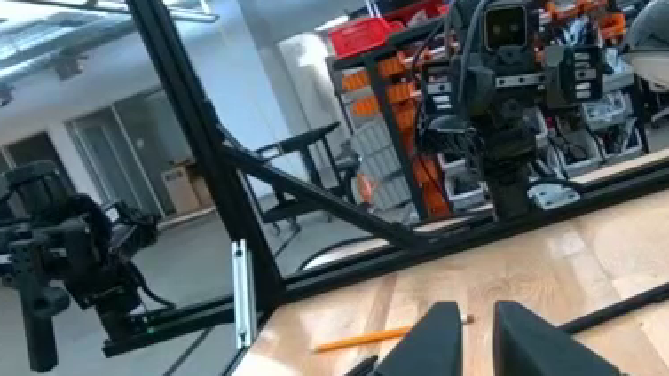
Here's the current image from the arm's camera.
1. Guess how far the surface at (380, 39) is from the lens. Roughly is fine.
2.7 m.
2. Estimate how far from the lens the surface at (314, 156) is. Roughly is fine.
5.3 m.
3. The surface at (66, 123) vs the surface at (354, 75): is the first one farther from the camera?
Yes.
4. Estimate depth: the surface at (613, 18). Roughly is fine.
2.1 m.
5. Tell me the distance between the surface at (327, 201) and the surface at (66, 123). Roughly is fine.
5.5 m.
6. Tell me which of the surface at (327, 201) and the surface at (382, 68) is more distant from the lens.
The surface at (382, 68).
